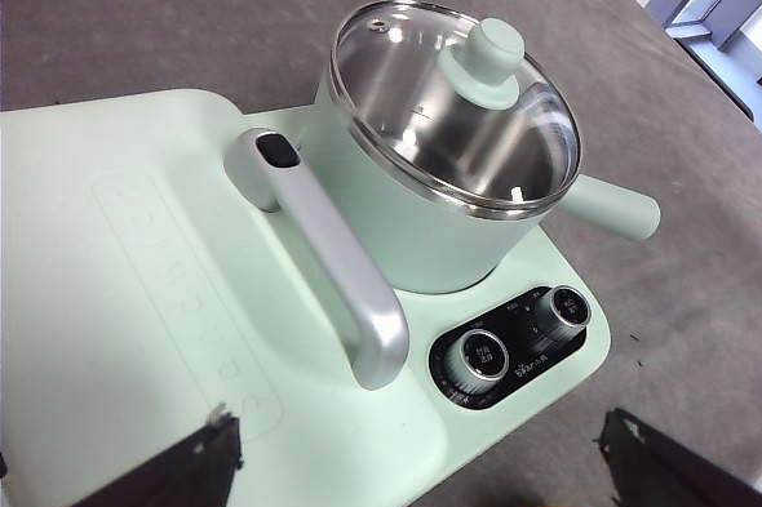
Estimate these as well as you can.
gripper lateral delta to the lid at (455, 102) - right: 0.6 in
